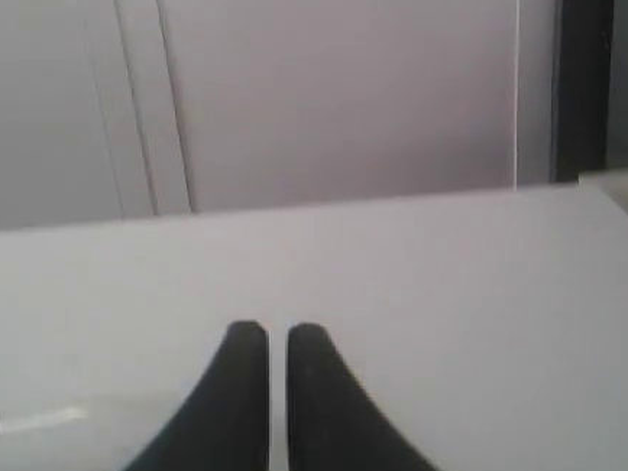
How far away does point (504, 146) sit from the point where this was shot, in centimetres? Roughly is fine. Estimated at 97 centimetres.
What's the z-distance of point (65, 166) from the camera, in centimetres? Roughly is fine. Around 103 centimetres.
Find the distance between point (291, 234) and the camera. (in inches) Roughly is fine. Point (291, 234) sits about 30 inches away.
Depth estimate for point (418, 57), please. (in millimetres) That's 928 millimetres.
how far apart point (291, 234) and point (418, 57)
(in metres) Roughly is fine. Around 0.33 metres, point to point.
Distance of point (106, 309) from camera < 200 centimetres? yes
